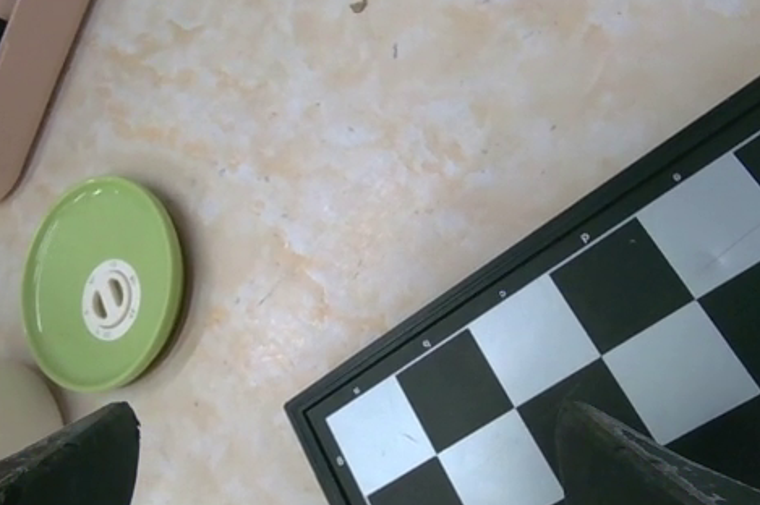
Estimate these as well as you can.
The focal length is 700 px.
Prompt: Swiping the green round lid away from the gripper: left or right, from the camera's view?
Response: Left

Prompt: Were the photo reflected across its horizontal midline, where would the green round lid end up, left or right?
Response: Left

